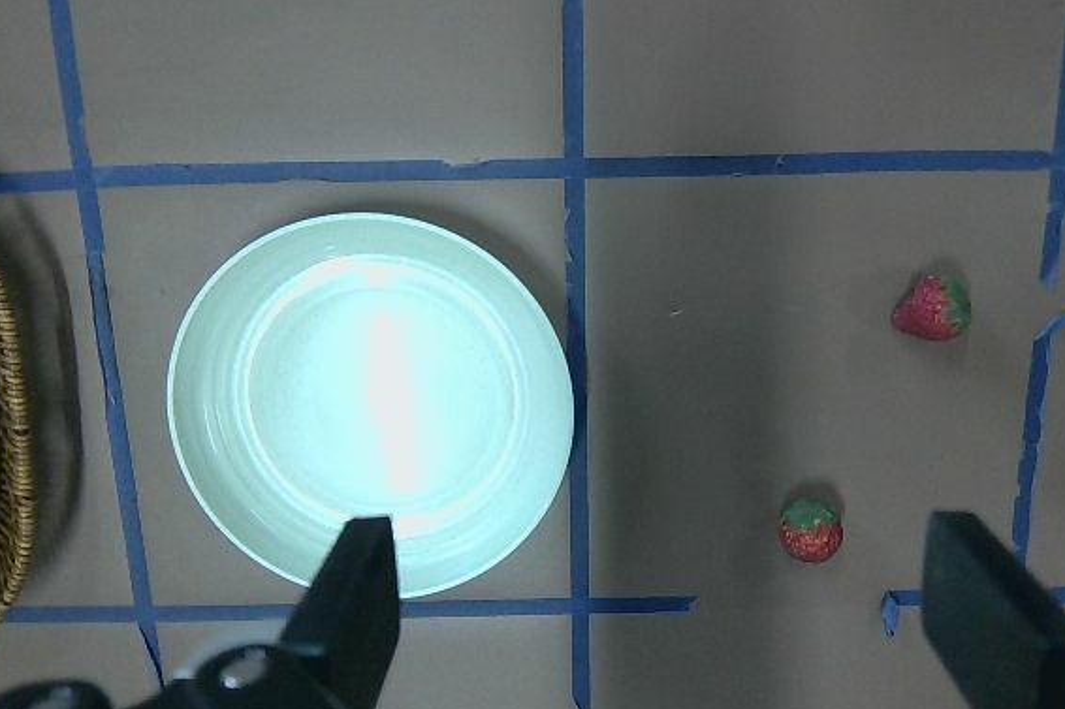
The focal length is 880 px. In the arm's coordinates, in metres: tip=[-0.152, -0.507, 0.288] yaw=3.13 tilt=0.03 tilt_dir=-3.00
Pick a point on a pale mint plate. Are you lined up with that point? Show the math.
Pale mint plate: at (364, 365)
Spot straight below the gripper: (613, 288)
Error right in the picture: about -0.127 m
Error up in the picture: about -0.036 m
Picture right, in the arm's axes = (cos(yaw), sin(yaw)) = (cos(3.13), sin(3.13)) = (-1.000, 0.012)
Picture up, in the arm's axes = (-sin(yaw), cos(yaw)) = (-0.012, -1.000)
Move = error right * picture right + error up * picture up = -0.127 * (-1.000, 0.012) + (-0.036) * (-0.012, -1.000) = (0.127, 0.034) m
Target = tip + move = (-0.152, -0.507) + (0.127, 0.034) = (-0.025, -0.473) m
Length of the move = sqrt(0.127^2 + 0.034^2) = 0.131 m
Lined up (within 0.02 m)? 0.131 >= 0.02, so no
